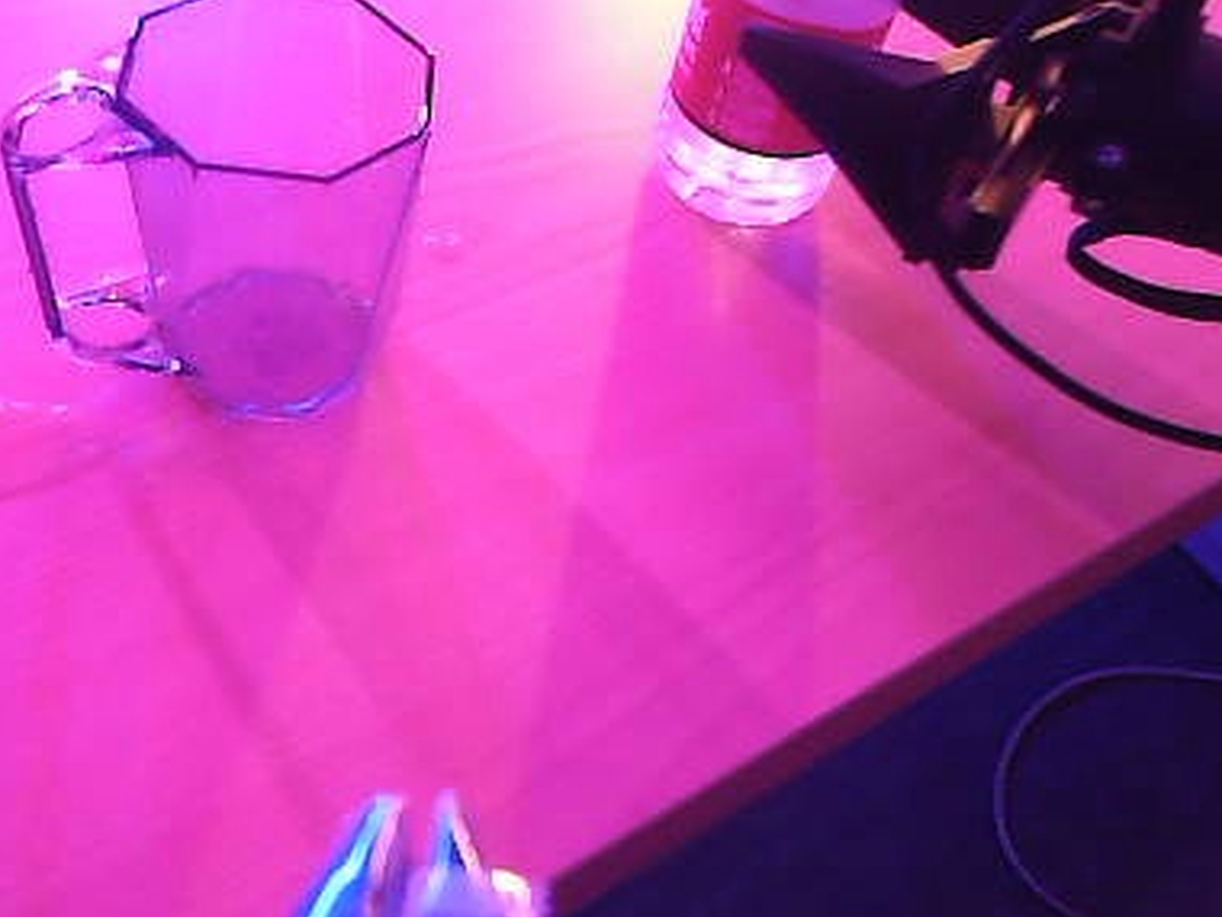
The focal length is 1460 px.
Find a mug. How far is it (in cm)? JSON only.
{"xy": [262, 111], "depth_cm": 41.0}
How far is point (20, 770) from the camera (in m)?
0.344
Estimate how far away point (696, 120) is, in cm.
49.8
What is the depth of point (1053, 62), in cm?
39.9
